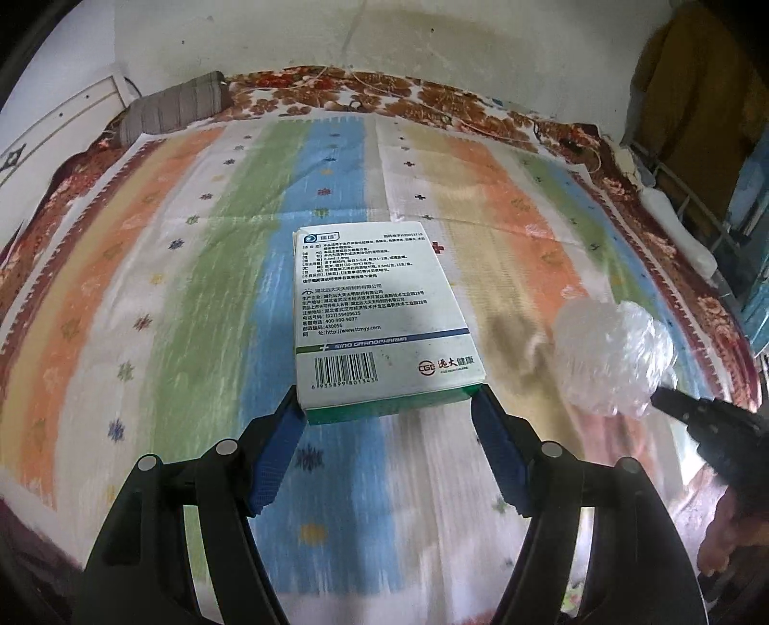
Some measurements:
Query: Is the green-and-white box seen at 383,341's width under 4.7 centimeters? Answer yes or no.
Result: no
Query: depth of the green-and-white box seen at 383,341
Result: 11.1 centimeters
